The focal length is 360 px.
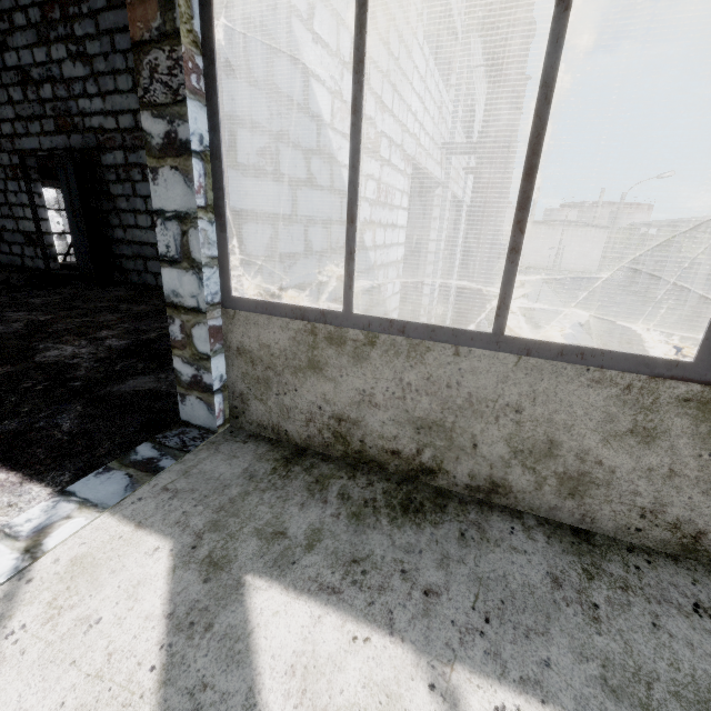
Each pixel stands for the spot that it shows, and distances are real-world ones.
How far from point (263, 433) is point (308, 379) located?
55 centimetres

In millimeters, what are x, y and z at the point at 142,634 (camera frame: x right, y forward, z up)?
(-691, 1155, -908)

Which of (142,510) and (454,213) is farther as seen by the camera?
(454,213)

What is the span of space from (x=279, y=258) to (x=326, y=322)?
3.14ft

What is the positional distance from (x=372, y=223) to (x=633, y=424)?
11.3 ft

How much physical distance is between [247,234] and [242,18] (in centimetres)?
107

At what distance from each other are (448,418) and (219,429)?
1.42 metres

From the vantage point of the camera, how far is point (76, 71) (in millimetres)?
5773

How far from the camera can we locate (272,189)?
2.34 metres

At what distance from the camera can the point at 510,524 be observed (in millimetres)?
1675

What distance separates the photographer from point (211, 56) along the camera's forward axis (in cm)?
164

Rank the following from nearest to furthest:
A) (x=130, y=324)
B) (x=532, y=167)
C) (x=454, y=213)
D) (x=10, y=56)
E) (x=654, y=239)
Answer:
(x=532, y=167) < (x=130, y=324) < (x=10, y=56) < (x=454, y=213) < (x=654, y=239)

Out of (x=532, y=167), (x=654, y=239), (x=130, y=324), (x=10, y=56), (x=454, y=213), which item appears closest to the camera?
(x=532, y=167)

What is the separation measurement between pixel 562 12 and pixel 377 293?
3704 mm

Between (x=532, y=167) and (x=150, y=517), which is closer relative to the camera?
(x=532, y=167)

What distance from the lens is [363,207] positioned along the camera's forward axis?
3.86 m

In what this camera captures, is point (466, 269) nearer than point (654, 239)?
Yes

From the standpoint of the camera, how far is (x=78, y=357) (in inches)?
129

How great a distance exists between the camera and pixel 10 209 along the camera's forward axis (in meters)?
7.41

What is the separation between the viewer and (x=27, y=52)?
6020 millimetres

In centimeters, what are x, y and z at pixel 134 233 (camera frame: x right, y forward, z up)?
(-394, 636, 218)

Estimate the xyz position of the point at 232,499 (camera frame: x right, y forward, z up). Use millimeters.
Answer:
(-599, 1733, -701)

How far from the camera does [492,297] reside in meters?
33.6
